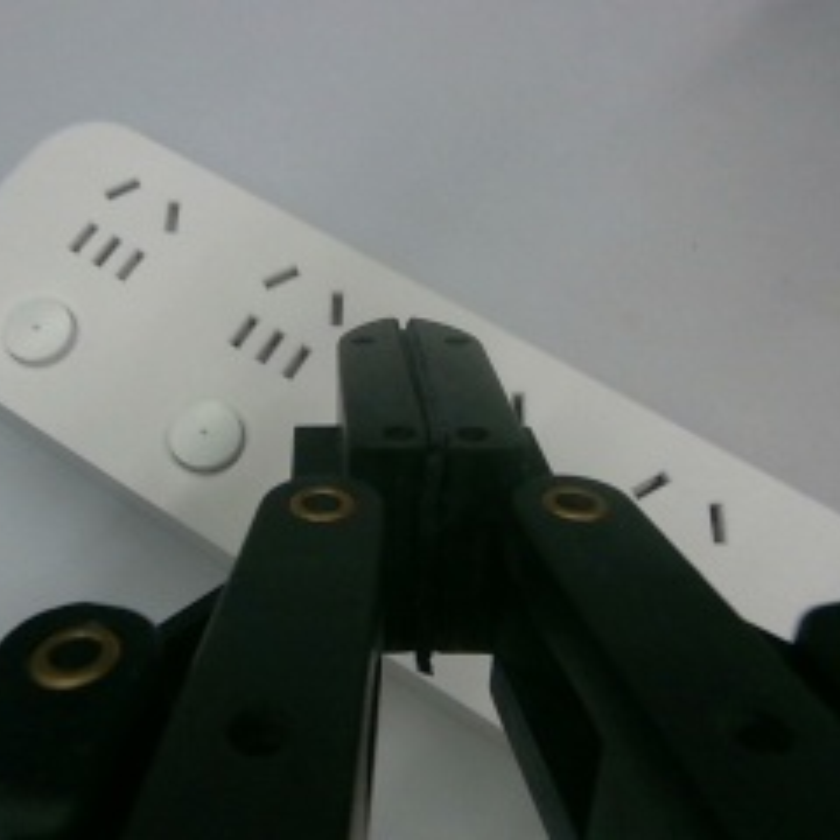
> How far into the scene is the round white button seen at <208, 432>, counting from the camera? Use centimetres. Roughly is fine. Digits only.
15
